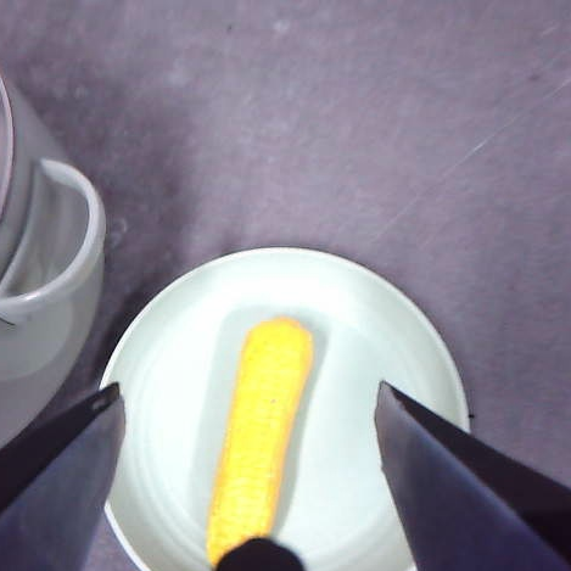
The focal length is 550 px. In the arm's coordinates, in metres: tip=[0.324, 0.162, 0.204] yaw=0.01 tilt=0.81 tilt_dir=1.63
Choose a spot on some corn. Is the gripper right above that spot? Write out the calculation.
Corn: at (274, 365)
Spot straight below the gripper: (263, 475)
Error right in the image ≈ 0.006 m
Error up in the image ≈ 0.055 m
Image right, in the arm's axes = (cos(yaw), sin(yaw)) = (cos(0.01), sin(0.01)) = (1.000, 0.010)
Image up, in the arm's axes = (-sin(yaw), cos(yaw)) = (-0.010, 1.000)
Move = error right · image right + error up · image up = 0.006 · (1.000, 0.010) + 0.055 · (-0.010, 1.000) = (0.005, 0.055) m
Target = tip + move = (0.324, 0.162) + (0.005, 0.055) = (0.329, 0.217) m
Length of the move = √(0.005² + 0.055²) = 0.055 m
Lined up (within 0.02 m)? 0.055 ≥ 0.02, so no
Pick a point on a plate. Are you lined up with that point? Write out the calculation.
Plate: at (174, 359)
Spot straight below the gripper: (263, 475)
Error right in the image ≈ -0.055 m
Error up in the image ≈ 0.071 m
Image right, in the arm's axes = (cos(yaw), sin(yaw)) = (cos(0.01), sin(0.01)) = (1.000, 0.010)
Image up, in the arm's axes = (-sin(yaw), cos(yaw)) = (-0.010, 1.000)
Move = error right · image right + error up · image up = -0.055 · (1.000, 0.010) + 0.071 · (-0.010, 1.000) = (-0.056, 0.070) m
Target = tip + move = (0.324, 0.162) + (-0.056, 0.070) = (0.268, 0.232) m
Length of the move = √((-0.056)² + 0.070²) = 0.090 m
Lined up (within 0.02 m)? 0.090 ≥ 0.02, so no
